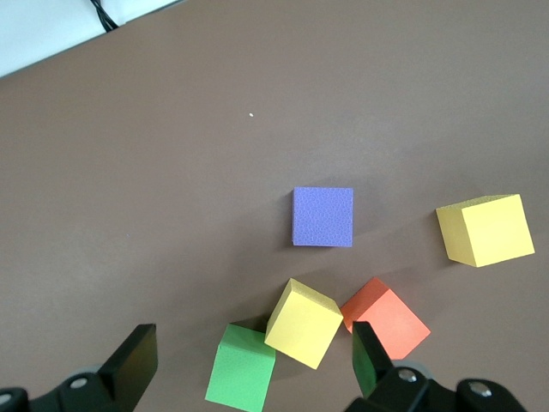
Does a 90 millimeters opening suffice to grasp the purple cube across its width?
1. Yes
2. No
1.
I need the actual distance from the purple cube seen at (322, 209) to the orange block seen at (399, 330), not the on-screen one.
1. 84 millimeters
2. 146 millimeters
2.
